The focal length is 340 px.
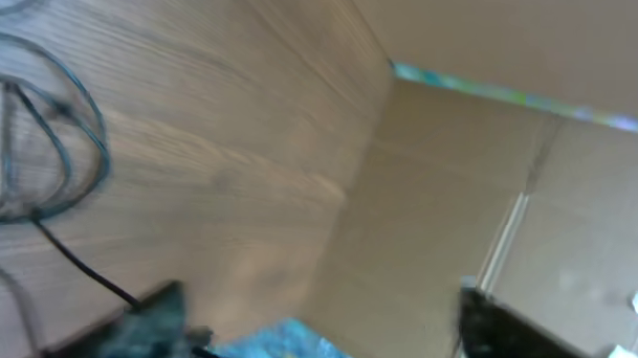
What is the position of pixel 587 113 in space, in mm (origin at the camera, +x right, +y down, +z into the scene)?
(643, -157, 795)

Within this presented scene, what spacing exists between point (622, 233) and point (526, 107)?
36.1 cm

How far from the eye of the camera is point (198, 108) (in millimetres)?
498

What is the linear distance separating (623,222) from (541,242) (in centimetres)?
16.9

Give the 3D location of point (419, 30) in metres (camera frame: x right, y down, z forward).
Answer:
(0.218, -0.321, 0.730)

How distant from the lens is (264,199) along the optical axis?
707 mm

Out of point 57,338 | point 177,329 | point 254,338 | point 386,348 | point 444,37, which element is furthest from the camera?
point 254,338

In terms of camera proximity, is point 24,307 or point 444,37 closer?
point 24,307

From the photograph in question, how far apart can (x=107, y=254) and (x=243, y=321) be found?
1.427ft

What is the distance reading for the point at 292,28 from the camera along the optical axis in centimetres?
60.0

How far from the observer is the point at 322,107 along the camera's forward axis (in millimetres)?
761

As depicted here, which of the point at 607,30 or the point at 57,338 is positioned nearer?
the point at 57,338

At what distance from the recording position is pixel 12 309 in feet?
1.276

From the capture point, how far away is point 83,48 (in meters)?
0.357

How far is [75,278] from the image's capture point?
437mm

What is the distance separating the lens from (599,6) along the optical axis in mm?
460

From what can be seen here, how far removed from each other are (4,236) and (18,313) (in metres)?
0.104

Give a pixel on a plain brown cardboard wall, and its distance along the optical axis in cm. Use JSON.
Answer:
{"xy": [461, 201], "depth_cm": 89.8}
